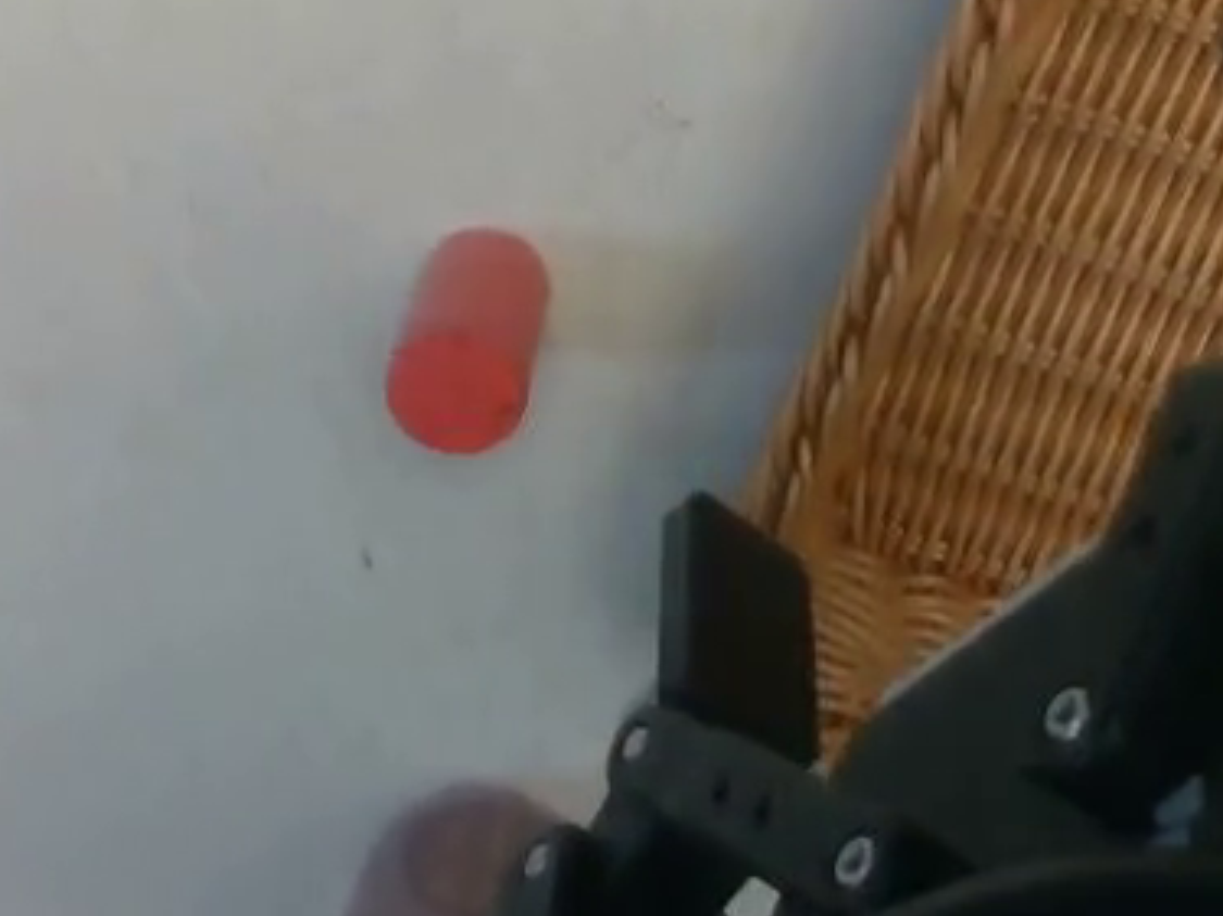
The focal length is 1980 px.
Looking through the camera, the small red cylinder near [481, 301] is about 16 in away.
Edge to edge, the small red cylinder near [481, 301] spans 1 in.
